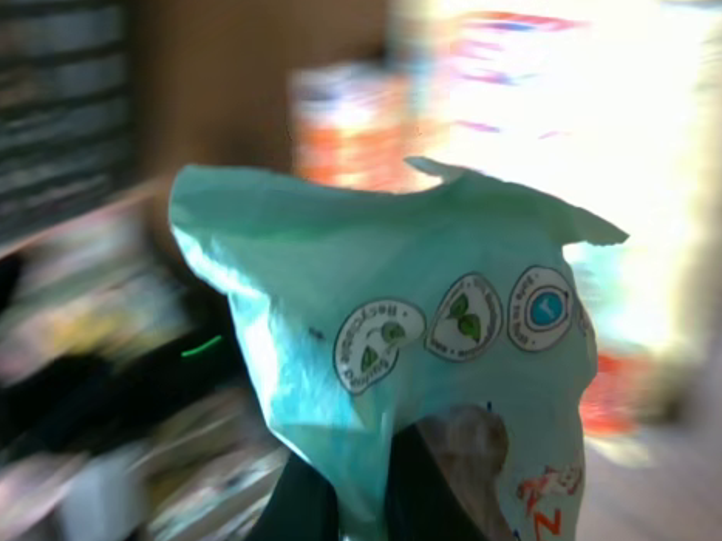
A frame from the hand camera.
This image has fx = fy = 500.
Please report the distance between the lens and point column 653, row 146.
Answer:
14 centimeters
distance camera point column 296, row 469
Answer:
7 centimeters
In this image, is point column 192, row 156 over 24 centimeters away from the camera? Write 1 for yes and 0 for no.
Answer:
1
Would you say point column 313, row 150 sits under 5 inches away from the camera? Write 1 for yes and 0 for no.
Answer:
0
